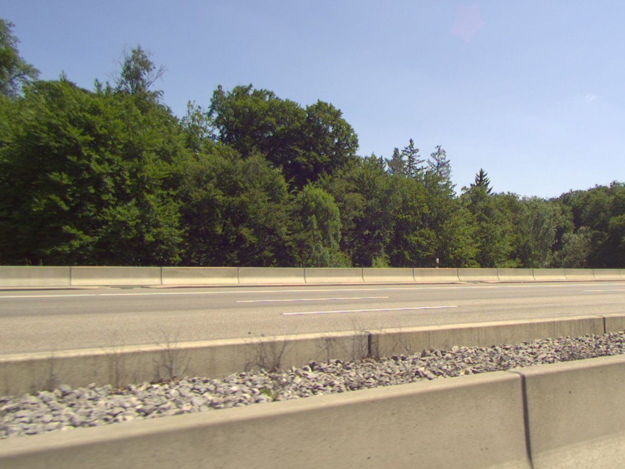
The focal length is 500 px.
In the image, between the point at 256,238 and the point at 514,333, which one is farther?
the point at 256,238

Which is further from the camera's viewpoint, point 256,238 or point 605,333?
point 256,238

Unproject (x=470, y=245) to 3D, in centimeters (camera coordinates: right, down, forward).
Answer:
(2221, 146, 6838)

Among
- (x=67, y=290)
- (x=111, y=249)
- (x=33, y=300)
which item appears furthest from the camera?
(x=111, y=249)

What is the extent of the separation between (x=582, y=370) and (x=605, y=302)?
50.0 ft

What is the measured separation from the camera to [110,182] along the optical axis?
37.4 meters

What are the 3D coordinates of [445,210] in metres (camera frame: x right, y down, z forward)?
(19.11, -3.30, 69.95)

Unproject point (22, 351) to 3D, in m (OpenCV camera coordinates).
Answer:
(-4.11, 1.60, 7.36)

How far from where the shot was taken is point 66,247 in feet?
109

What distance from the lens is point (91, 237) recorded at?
35.1m

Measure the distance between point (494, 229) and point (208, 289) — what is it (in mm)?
58269

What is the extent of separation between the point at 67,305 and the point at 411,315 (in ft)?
29.2

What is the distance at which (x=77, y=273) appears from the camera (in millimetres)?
21136

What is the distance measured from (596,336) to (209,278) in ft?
65.1

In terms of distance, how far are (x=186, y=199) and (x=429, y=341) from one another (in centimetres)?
3707

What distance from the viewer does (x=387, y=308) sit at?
1325cm

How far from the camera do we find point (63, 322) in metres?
10.2

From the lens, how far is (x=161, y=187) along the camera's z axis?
3747 cm

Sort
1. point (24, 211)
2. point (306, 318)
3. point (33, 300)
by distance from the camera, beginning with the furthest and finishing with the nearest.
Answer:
point (24, 211), point (33, 300), point (306, 318)

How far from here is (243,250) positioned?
41.9 meters

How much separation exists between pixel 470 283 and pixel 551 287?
13.2ft

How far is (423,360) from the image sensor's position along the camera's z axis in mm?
4115
